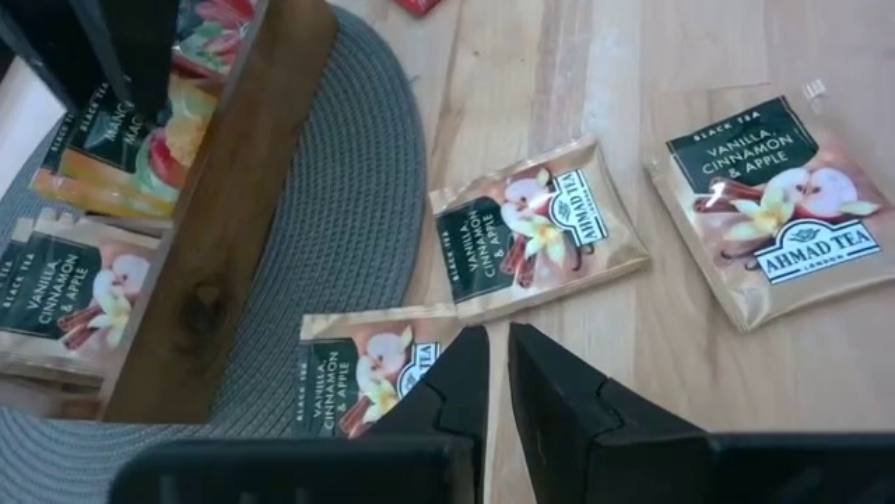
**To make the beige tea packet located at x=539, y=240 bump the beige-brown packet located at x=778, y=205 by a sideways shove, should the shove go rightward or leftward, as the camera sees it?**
rightward

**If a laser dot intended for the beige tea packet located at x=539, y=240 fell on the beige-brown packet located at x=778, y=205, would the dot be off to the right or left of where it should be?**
right

